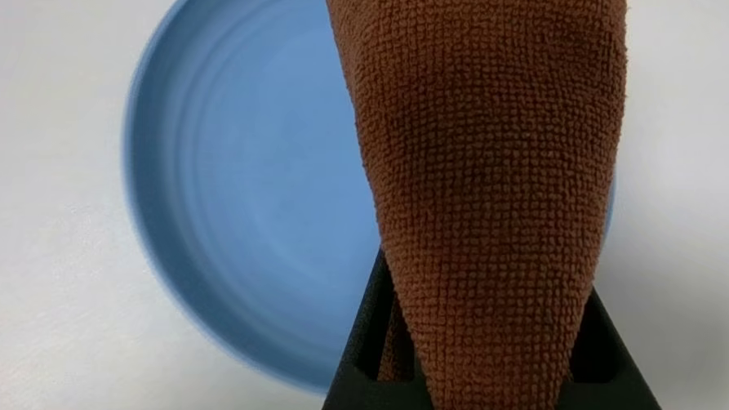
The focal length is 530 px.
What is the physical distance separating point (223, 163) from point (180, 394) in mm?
97

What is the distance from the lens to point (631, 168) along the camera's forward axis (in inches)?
10.59

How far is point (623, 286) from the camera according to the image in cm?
25.6

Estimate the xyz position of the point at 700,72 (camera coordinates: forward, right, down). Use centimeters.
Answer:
(28.7, 19.2, -7.6)

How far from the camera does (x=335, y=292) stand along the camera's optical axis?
0.231 metres

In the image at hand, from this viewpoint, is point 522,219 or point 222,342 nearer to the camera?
point 522,219

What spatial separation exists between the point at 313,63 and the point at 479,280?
201mm

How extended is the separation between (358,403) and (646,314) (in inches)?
9.24

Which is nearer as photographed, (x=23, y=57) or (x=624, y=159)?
(x=23, y=57)

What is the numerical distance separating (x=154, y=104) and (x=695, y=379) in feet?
0.935

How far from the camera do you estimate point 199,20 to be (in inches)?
8.94

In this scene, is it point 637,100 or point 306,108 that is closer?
point 306,108

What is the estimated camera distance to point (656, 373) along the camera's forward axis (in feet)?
0.818

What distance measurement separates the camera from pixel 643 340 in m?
0.252

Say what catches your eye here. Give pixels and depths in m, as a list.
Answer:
- plate (238, 186): 0.234 m

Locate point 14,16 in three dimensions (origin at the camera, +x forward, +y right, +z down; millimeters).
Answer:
(242, -145, -78)

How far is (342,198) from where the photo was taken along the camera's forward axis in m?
0.242

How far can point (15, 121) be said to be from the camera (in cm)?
23.3
